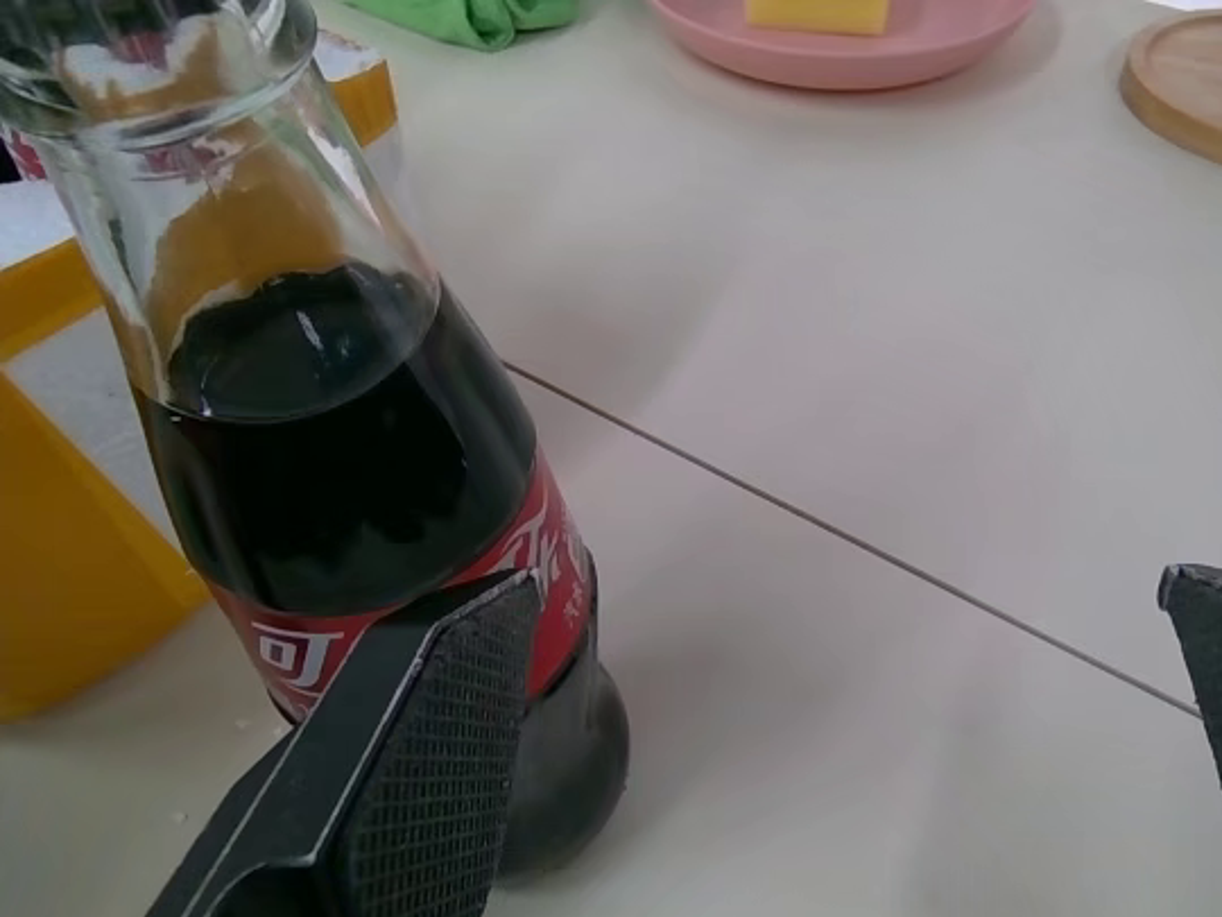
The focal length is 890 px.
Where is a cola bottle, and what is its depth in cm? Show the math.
Position in the image: (349, 463)
Edge pixels: (162, 483), (486, 343)
Size in the image = √((486 − 162)² + (483 − 343)²) = 353 px
Real size ≈ 4.4 cm
Distance from the camera = focal length × real size ÷ size in the image = 890 × 4.4 ÷ 353 = 11.1 cm
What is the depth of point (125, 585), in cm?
20.6
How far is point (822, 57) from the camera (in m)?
0.392
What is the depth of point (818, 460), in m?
0.280
